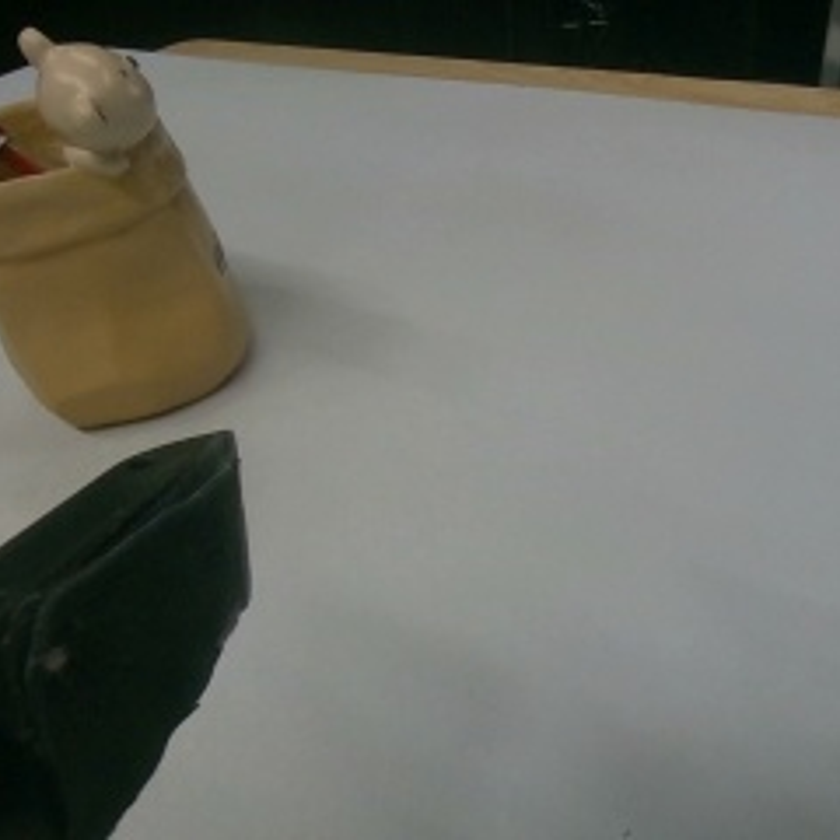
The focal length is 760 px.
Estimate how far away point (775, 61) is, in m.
1.61
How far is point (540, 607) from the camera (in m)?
0.18
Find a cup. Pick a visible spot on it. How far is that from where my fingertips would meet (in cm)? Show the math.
Where the fingertips would meet: pixel (598, 464), depth ≈ 11.2 cm
Cup: pixel (89, 267), depth ≈ 20.6 cm
Forward = object depth − fingertip depth = 20.6 − 11.2 = 9.4 cm
Right of the fingertips ≈ -13.1 cm
Down from the fingertips ≈ -4.8 cm
Total distance = √(forward² + right² + down²) = √(9.4² + (-13.1)² + (-4.8)²) = 16.8 cm
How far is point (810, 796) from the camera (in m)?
0.14
